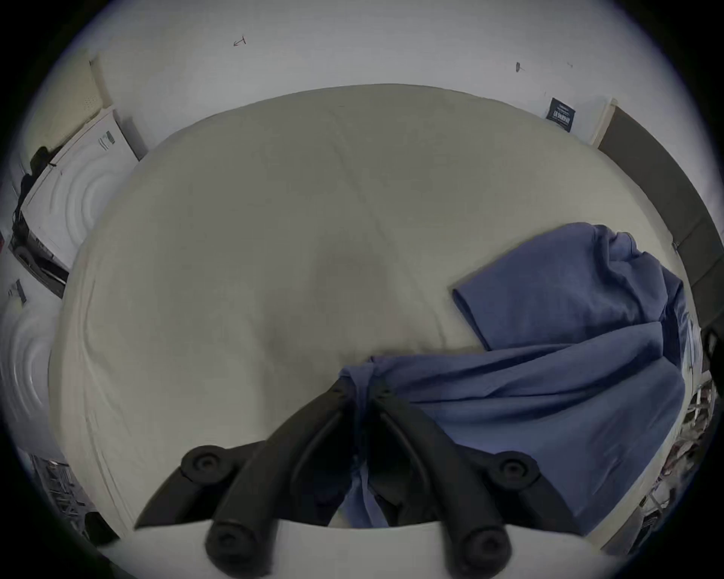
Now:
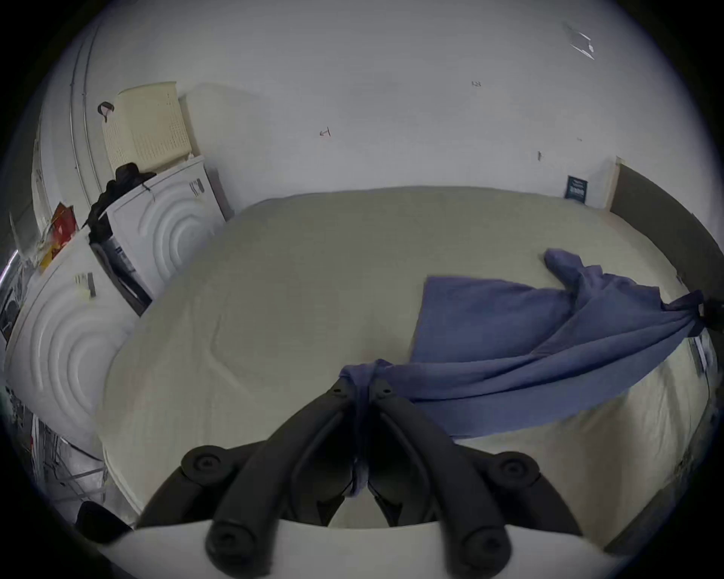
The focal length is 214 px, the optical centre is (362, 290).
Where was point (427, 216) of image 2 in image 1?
[347, 107]
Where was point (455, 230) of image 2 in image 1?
[383, 118]
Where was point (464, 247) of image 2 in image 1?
[390, 134]
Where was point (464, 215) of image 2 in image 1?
[405, 106]
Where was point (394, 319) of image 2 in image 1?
[221, 257]
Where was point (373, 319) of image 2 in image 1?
[195, 260]
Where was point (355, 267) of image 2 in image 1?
[212, 181]
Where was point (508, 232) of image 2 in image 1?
[468, 126]
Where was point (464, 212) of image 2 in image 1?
[405, 104]
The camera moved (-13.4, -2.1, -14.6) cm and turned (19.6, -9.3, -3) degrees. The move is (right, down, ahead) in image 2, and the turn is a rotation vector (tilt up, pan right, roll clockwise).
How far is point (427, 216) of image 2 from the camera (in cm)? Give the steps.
Same point in image 1: (347, 107)
Lens distortion: too large to triangulate
Estimated depth ≈ 56.0 cm
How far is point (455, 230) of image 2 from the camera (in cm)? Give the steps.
Same point in image 1: (383, 118)
Lens distortion: too large to triangulate
Estimated depth ≈ 48.4 cm
